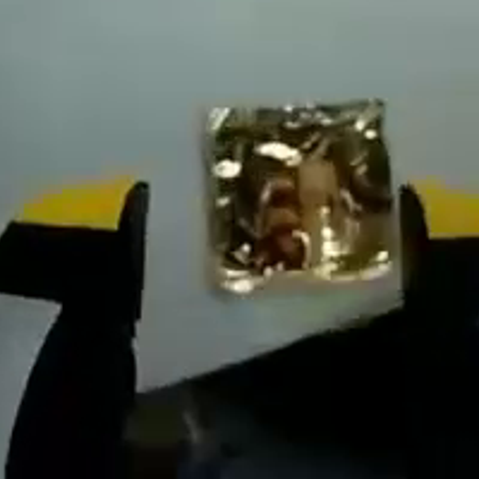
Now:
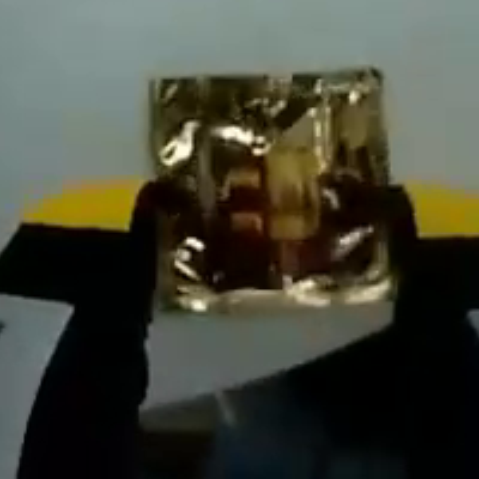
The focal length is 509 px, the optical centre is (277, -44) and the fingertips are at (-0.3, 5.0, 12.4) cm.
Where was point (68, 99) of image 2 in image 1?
[112, 118]
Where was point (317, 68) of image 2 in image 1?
[333, 100]
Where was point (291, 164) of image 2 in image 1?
[317, 173]
